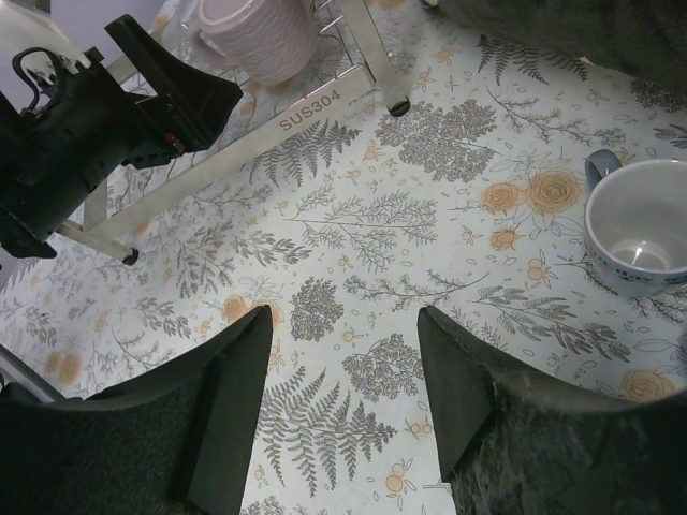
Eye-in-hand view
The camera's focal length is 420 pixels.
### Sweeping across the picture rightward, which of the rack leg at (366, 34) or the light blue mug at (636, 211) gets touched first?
the rack leg

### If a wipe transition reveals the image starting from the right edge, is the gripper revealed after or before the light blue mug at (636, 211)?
after

